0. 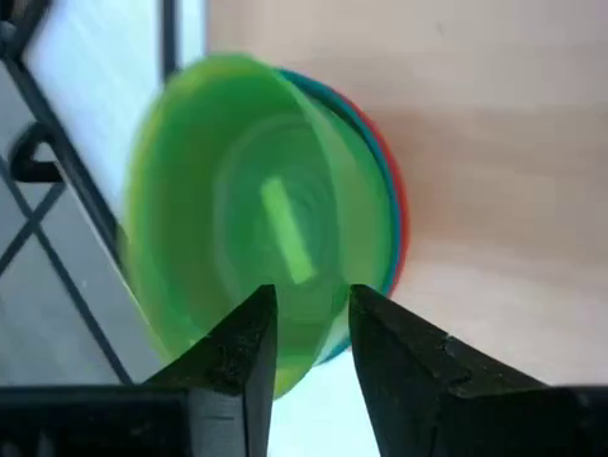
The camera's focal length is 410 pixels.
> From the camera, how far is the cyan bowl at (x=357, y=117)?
14.4cm.
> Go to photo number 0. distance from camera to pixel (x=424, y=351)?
6.9cm.
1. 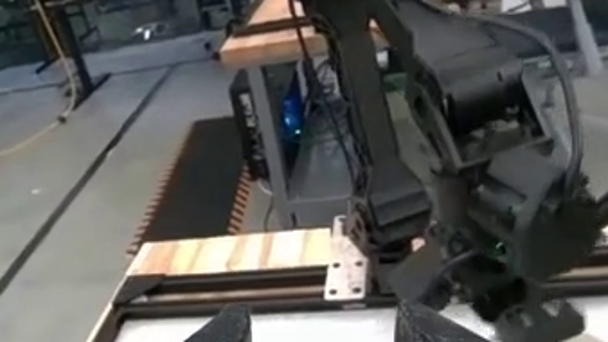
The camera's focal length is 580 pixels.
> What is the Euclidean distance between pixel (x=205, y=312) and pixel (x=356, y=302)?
19.7cm.
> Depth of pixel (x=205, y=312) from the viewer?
74.3cm.
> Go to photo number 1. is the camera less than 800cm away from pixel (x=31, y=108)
Yes.
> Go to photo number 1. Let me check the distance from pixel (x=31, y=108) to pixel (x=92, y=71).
70.3cm.
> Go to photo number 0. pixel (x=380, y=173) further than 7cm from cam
Yes.
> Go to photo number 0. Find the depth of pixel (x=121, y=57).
43.3cm.
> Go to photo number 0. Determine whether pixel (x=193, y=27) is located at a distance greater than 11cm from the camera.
Yes.
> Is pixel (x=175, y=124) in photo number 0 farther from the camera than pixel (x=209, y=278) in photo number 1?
No.
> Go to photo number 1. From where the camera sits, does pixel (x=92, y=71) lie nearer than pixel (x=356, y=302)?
No.
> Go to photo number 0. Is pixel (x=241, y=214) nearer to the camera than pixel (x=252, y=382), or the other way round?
Pixel (x=252, y=382).
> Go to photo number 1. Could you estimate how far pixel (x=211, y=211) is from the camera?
264.3cm.
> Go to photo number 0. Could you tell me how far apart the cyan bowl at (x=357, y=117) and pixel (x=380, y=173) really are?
2.1cm.
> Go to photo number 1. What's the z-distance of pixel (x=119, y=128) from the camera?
385.0cm.
